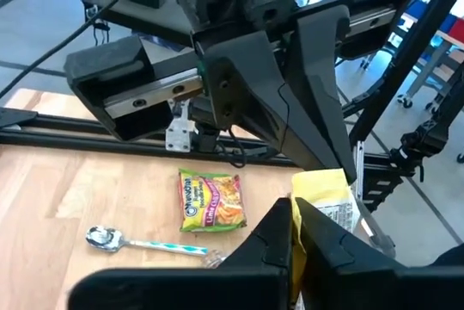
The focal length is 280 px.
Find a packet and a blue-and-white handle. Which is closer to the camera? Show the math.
Packet: pixel (210, 195), depth ≈ 50.2 cm
Blue-and-white handle: pixel (189, 250), depth ≈ 44.2 cm
Depths: 44.2 < 50.2
Answer: blue-and-white handle
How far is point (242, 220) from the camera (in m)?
0.481
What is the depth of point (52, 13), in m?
2.784
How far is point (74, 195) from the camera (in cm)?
45.3
